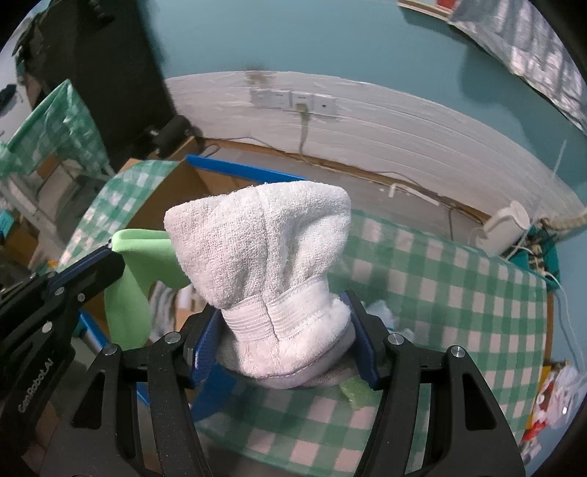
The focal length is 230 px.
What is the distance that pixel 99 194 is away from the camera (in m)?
0.46

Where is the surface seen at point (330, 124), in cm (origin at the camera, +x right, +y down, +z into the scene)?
(17.6, -42.5, 76.8)

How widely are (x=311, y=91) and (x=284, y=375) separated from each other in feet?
2.72

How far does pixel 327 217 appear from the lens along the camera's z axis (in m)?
0.11

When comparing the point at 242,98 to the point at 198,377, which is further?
the point at 242,98

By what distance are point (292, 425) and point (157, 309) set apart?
0.837ft

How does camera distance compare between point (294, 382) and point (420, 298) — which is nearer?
point (294, 382)

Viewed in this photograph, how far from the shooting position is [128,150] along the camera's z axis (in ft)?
2.75

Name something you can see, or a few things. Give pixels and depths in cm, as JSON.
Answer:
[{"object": "green sock", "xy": [139, 257], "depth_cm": 12.9}, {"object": "fluffy white sock", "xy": [264, 252], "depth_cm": 8.6}, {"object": "crumpled green scrap", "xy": [354, 390], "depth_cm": 23.5}, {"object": "green checked tablecloth", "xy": [421, 278], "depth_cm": 30.8}]

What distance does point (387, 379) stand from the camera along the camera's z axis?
6.1 centimetres

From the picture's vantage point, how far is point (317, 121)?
0.78 meters

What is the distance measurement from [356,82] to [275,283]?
75.2cm

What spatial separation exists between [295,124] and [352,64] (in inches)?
14.04

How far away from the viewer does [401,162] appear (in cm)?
76.4

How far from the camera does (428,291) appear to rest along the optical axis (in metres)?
0.30

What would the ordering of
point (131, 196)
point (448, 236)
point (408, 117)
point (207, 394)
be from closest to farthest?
point (207, 394) < point (131, 196) < point (408, 117) < point (448, 236)

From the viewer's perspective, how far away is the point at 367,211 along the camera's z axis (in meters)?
0.83

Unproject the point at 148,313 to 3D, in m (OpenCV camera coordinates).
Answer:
(-0.106, 0.059, 0.148)
